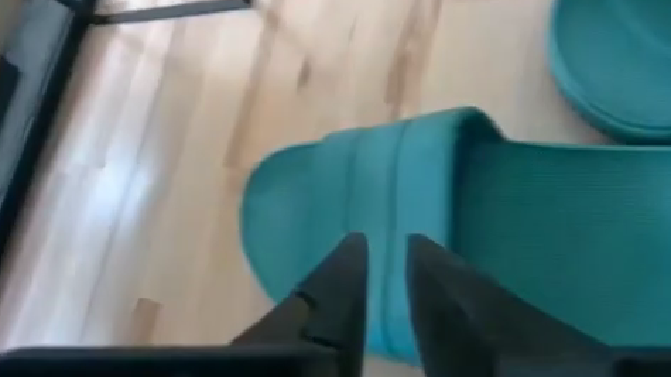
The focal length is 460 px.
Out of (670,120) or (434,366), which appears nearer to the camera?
(434,366)

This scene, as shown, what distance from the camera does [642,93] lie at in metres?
0.178

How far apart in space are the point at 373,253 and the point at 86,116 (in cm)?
33.3

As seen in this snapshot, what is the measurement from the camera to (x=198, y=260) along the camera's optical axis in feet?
0.971

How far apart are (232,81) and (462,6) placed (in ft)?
0.563

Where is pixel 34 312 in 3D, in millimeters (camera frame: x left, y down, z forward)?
(224, 93, 346)

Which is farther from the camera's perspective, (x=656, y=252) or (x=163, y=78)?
(x=163, y=78)

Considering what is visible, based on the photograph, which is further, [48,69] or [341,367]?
[48,69]

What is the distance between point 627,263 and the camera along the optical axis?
0.168m

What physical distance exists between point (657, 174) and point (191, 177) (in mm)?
272

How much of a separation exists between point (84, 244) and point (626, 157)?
1.158ft

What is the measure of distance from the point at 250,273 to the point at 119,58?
26.1 centimetres

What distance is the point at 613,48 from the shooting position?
0.189m

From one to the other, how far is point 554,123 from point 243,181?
18.9cm

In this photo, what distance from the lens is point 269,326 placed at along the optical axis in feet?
0.209

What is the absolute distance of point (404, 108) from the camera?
0.883ft

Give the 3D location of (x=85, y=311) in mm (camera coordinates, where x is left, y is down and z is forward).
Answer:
(175, 86, 324)

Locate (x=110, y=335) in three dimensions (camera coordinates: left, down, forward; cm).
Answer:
(14.8, 9.7, 30.7)

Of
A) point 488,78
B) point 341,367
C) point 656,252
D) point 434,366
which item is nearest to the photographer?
point 341,367

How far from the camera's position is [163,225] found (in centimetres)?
32.0

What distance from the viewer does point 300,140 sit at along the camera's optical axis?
0.964 ft

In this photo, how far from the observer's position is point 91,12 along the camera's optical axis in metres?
0.458

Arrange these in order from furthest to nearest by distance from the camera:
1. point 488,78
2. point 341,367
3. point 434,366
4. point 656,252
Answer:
point 488,78, point 656,252, point 434,366, point 341,367
